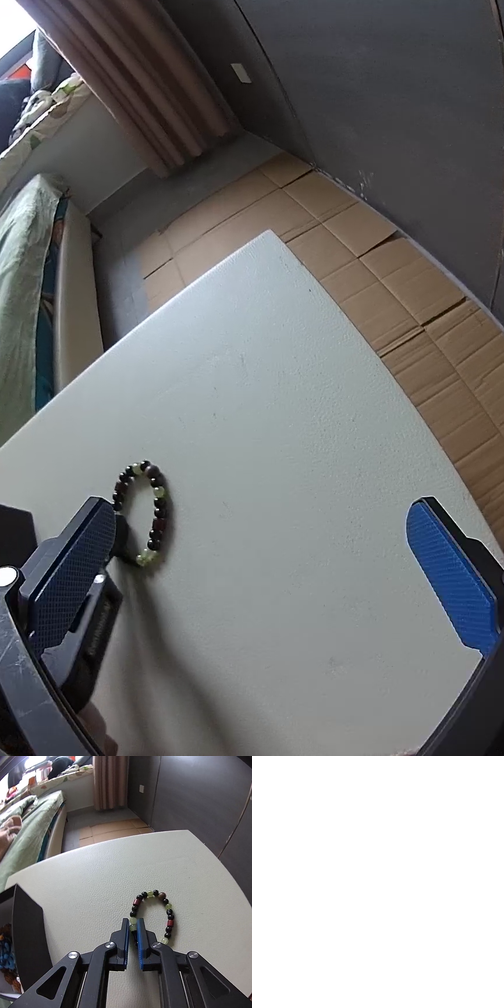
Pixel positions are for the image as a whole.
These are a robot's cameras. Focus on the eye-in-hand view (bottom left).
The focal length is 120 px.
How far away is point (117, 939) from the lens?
0.271 feet

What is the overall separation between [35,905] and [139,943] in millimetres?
131

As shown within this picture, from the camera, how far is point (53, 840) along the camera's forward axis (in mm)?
603

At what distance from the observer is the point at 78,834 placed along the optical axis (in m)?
1.07

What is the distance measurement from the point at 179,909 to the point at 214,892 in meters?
0.07

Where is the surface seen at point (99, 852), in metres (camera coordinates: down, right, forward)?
(-0.050, -0.045, 0.195)

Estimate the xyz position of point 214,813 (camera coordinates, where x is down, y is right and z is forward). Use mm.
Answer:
(-362, 441, 408)

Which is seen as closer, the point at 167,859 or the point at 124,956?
the point at 124,956

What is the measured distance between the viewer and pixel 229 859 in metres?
0.41

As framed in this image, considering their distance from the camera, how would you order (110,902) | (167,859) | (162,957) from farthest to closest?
1. (167,859)
2. (110,902)
3. (162,957)

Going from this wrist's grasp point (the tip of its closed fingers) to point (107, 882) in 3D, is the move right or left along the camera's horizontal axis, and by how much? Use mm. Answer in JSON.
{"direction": "left", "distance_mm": 31}

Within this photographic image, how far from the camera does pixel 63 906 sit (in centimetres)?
13.8

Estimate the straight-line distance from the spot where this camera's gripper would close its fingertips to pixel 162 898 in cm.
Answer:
4.8

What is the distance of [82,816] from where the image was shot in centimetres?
132.8

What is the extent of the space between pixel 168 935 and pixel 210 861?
0.17 m

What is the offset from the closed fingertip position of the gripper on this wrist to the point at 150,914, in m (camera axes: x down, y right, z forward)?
(-0.007, 0.022, 0.006)

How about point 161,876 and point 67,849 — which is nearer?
point 161,876

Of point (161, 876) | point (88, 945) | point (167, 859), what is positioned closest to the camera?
point (88, 945)

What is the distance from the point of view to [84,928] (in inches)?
4.83

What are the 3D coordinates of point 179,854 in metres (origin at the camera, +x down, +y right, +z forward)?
(-0.050, 0.095, 0.194)

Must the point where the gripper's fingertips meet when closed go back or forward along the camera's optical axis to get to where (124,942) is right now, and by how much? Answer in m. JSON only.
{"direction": "back", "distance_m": 0.049}

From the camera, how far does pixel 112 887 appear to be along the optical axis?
0.15 meters

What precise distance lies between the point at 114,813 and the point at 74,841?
668mm

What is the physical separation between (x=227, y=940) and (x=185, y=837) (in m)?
0.22

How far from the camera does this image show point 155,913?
0.13 meters

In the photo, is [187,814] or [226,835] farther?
[187,814]

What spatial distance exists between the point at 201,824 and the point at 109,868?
25.52 inches
